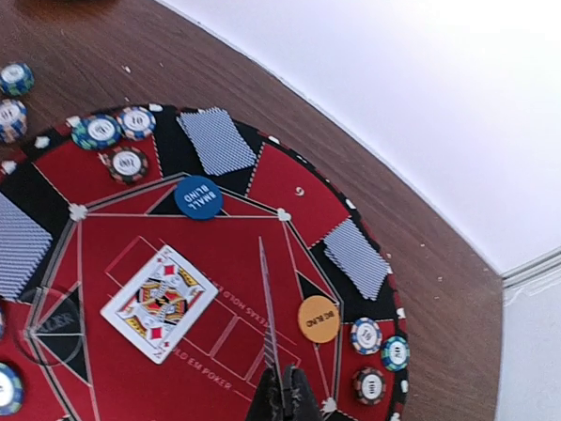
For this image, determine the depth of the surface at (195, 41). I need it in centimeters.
Depth: 42.5 cm.
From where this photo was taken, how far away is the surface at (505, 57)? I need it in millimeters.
Somewhere near 323 mm.
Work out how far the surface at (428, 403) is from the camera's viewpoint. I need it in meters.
Roughly 0.318 m.
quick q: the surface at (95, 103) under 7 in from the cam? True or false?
false
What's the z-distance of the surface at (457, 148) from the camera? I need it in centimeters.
Around 44.9 cm.
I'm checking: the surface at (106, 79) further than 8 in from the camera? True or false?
true
